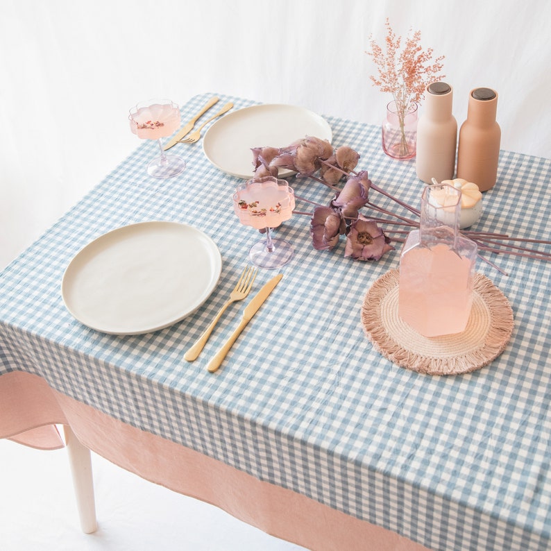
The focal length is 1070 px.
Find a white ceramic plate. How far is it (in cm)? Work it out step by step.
Position in the image: (141, 277)
Edge pixels: (64, 299), (221, 256)
Apparent size = √((221 - 64)² + (299 - 256)²) = 163 px
True size ≈ 27.9 cm
Distance = focal length · true size / apparent size = 1070 · 27.9 / 163 = 183.1 cm
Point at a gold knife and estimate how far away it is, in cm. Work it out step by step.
Position in the image: (244, 321)
Edge pixels: (209, 370), (278, 273)
Apparent size = √((278 - 209)² + (370 - 273)²) = 119 px
True size ≈ 19.5 cm
Distance = focal length · true size / apparent size = 1070 · 19.5 / 119 = 175.3 cm
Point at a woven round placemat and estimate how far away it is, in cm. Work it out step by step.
Position in the image: (442, 348)
Edge pixels: (363, 324), (510, 335)
Apparent size = √((510 - 363)² + (335 - 324)²) = 147 px
True size ≈ 23.1 cm
Distance = focal length · true size / apparent size = 1070 · 23.1 / 147 = 168.1 cm
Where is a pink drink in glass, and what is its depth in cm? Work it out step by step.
Position in the image: (437, 267)
Edge pixels: (433, 335), (441, 185)
Apparent size = √((441 - 433)² + (335 - 185)²) = 150 px
True size ≈ 22.7 cm
Distance = focal length · true size / apparent size = 1070 · 22.7 / 150 = 161.9 cm
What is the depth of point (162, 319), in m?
1.753
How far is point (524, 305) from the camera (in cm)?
172.1
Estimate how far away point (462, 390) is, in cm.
160.6
